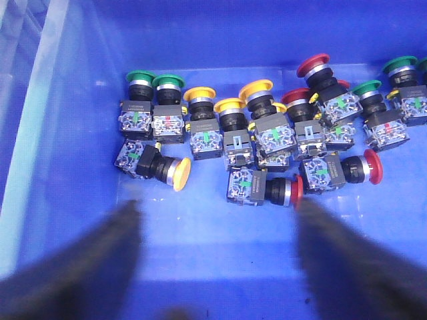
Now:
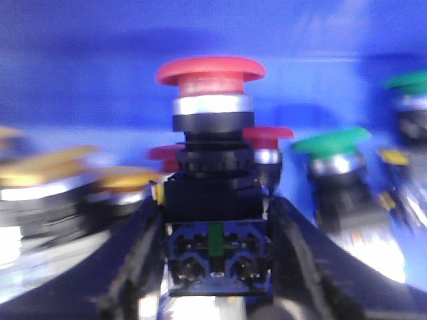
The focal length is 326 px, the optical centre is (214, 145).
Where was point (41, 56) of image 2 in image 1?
[224, 54]
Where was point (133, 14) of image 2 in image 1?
[290, 25]
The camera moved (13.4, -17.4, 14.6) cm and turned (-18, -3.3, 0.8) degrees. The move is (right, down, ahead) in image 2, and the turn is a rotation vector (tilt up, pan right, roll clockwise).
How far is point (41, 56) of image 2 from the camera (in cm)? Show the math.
Same point in image 1: (224, 54)
Lens distortion: small
Without the rotation = (224, 54) rotated by (18, 3.3, -0.8) degrees = (244, -73)
Shift in x = 244 − 41 = 203 px
Pixels from centre = 244 − 214 = 30 px
Depth = (focal length × move right − pixels from centre × move ahead) ÷ shift = (326 × 13.4 − 30 × 14.6) ÷ 203 = (4368.4 − 438) ÷ 203 = 3930.4 ÷ 203 = 19.4 cm
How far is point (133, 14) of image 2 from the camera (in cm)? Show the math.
Same point in image 1: (290, 25)
Lens distortion: small
Without the rotation = (290, 25) rotated by (18, 3.3, -0.8) degrees = (325, -117)
Shift in x = 325 − 133 = 192 px
Pixels from centre = 325 − 214 = 111 px
Depth = (focal length × move right − pixels from centre × move ahead) ÷ shift = (326 × 13.4 − 111 × 14.6) ÷ 192 = (4368.4 − 1620.6) ÷ 192 = 2747.8 ÷ 192 = 14.3 cm
